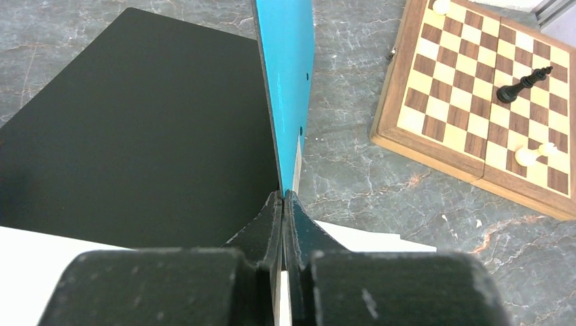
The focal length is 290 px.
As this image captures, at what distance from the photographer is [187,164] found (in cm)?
32.2

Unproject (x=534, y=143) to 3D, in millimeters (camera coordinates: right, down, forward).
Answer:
(331, -27, 388)

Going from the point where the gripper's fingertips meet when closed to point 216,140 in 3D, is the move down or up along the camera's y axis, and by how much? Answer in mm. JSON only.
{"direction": "up", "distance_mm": 44}

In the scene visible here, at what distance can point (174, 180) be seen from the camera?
314 mm

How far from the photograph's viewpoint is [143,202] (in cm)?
30.2

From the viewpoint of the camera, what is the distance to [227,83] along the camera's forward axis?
0.37 meters

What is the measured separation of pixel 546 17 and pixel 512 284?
488 mm

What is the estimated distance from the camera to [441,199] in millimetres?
368

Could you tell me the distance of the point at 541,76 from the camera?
1.168 ft

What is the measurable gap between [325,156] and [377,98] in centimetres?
11.9

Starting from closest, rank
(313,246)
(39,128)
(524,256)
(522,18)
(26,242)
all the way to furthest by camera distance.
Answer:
(313,246) → (26,242) → (39,128) → (524,256) → (522,18)

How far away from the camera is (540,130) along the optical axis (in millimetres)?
397

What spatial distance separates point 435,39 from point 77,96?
18.64 inches

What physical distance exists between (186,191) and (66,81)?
19.3 centimetres

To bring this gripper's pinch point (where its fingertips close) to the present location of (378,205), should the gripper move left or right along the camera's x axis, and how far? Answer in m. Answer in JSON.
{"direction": "right", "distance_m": 0.112}

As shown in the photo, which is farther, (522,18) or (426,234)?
(522,18)

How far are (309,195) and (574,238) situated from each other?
0.36 m

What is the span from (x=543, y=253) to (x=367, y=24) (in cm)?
38.9

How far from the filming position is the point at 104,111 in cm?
33.1

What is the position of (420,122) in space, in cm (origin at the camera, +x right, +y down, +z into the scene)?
(16.9, -5.3, 36.9)

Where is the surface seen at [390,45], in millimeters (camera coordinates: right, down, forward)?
(156, -178, 437)

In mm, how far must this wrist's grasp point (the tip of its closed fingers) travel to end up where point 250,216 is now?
172

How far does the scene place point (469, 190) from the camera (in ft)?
1.24

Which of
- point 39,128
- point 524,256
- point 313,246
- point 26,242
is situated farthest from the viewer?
point 524,256

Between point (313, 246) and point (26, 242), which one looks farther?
point (26, 242)

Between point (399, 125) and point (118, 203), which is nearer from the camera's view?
point (118, 203)

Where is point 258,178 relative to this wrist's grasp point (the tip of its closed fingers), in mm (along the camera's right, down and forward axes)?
(-30, -1, 180)
